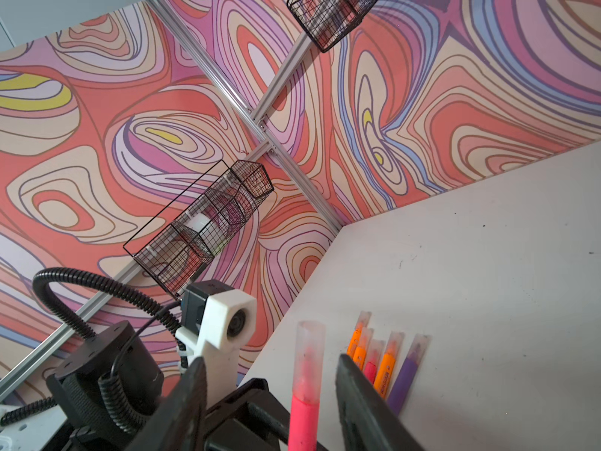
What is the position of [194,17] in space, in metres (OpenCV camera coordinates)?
(-0.328, -0.601, 0.736)

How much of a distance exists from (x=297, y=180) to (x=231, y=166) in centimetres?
25.6

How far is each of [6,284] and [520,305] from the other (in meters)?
0.871

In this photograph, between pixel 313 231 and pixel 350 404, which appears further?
pixel 313 231

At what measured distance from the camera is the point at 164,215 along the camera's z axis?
2.084 ft

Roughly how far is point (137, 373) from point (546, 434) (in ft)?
1.106

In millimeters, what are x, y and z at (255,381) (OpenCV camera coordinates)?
(-39, 124, 211)

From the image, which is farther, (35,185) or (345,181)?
(345,181)

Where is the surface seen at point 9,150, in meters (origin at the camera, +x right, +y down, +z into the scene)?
(-0.661, -0.162, 0.487)

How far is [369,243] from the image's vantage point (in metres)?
0.683

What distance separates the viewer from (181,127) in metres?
0.716

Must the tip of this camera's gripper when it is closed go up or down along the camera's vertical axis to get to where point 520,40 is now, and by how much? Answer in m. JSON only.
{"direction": "up", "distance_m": 0.321}

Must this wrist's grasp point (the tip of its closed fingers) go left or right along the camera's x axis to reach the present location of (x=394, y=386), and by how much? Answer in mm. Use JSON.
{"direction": "right", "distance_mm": 129}

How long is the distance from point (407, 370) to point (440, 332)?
6.8 cm

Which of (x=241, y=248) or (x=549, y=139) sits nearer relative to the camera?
(x=549, y=139)

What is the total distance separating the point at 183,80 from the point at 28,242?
582mm

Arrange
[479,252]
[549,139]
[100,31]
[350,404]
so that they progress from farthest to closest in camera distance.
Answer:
[100,31]
[549,139]
[479,252]
[350,404]

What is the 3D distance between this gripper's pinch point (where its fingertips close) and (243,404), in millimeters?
106

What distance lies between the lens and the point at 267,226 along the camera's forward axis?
31.66 inches

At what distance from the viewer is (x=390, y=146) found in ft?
2.190

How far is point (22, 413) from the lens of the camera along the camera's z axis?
21.4cm

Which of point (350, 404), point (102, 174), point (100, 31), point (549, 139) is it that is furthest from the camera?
point (100, 31)

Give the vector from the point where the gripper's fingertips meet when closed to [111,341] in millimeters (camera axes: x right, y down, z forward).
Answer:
(-134, 35, 86)

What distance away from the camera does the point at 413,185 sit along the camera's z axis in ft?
2.282

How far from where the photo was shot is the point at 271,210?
825 mm

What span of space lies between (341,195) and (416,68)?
0.395 meters

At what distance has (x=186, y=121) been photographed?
2.392 ft
